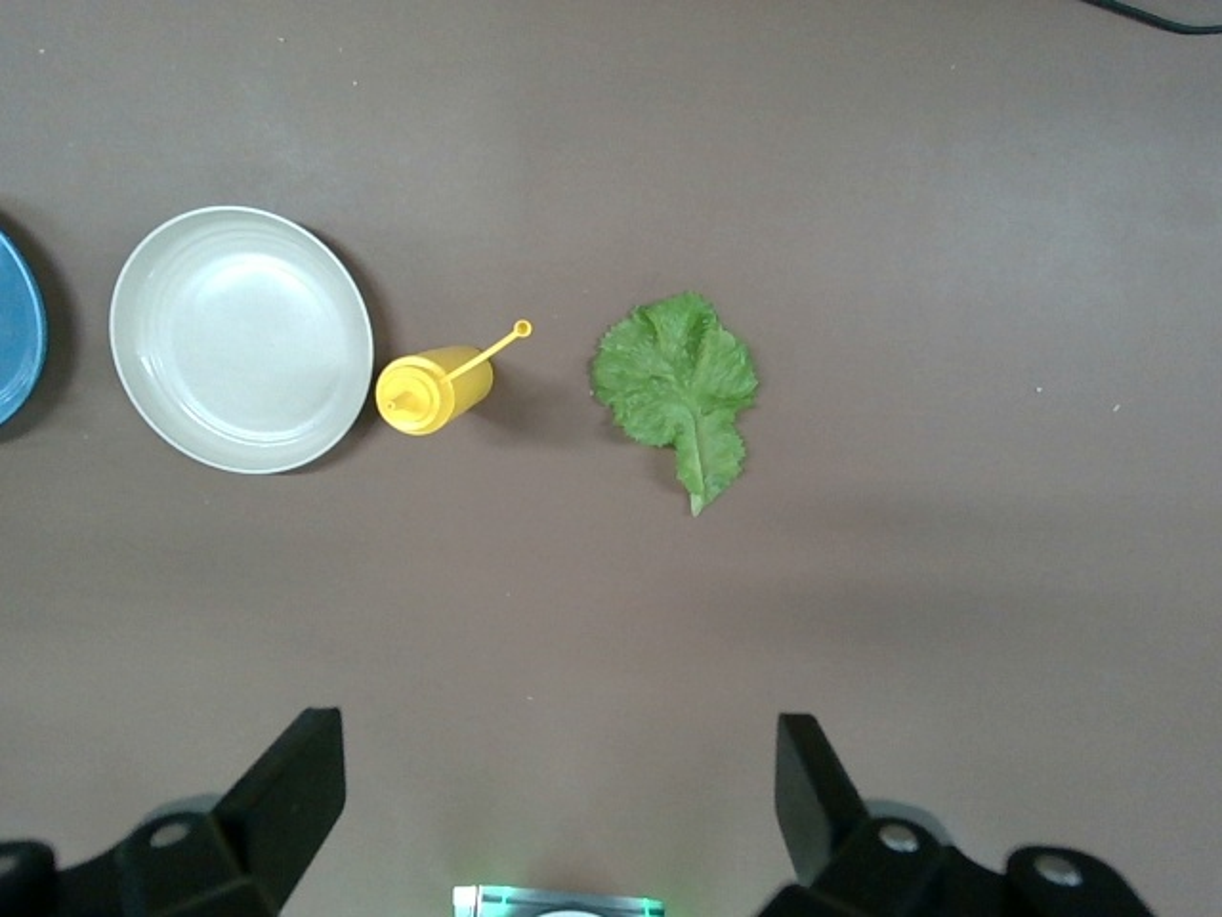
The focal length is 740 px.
> please estimate depth for the green lettuce leaf near <673, 373>
Options: 1.11 m | 0.56 m
0.56 m
> 0.2 m wide hole, the green lettuce leaf near <673, 373> pass or not
Options: No | Yes
Yes
